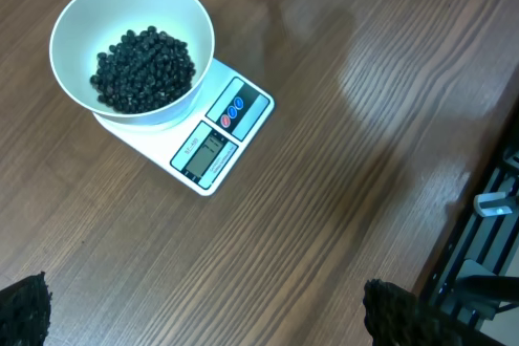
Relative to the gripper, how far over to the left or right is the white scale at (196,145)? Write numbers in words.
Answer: left twenty-two millimetres
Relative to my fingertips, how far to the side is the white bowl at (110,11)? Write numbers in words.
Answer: left one hundred twenty millimetres
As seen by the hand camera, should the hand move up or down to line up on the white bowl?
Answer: up
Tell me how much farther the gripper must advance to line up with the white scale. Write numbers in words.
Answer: three hundred seven millimetres
